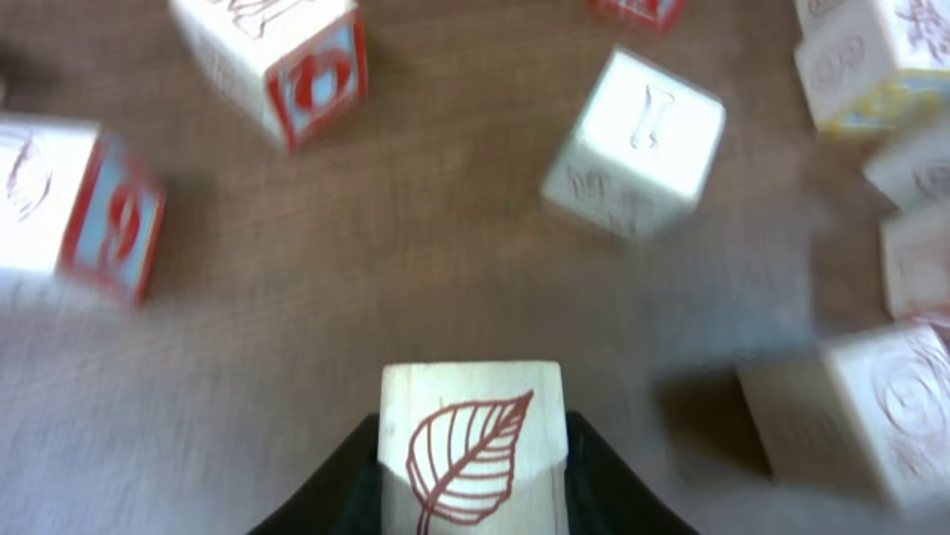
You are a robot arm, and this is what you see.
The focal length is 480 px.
Looking from the camera, where would a wedge on the small whitish wooden letter cube seen at x=628, y=173 stop it from drifting sideways into the leaf-printed cube seen at x=849, y=406, right or left?
=> right
Which way would a fan aimed from the leaf-printed cube seen at x=849, y=406 at the small whitish wooden letter cube seen at x=628, y=173 push the air, right or left as seen by the camera?
=> left
